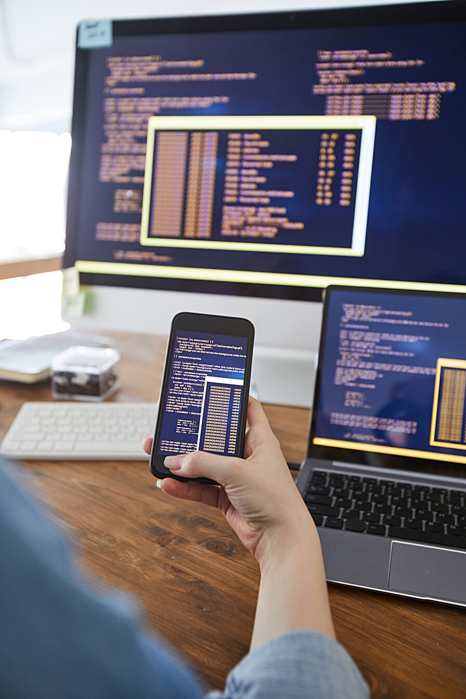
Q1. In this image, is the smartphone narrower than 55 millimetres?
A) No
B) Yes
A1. A) No

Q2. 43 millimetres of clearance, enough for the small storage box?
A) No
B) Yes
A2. A) No

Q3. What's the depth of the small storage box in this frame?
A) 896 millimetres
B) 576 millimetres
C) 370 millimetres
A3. A) 896 millimetres

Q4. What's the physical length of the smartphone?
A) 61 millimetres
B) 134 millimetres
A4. B) 134 millimetres

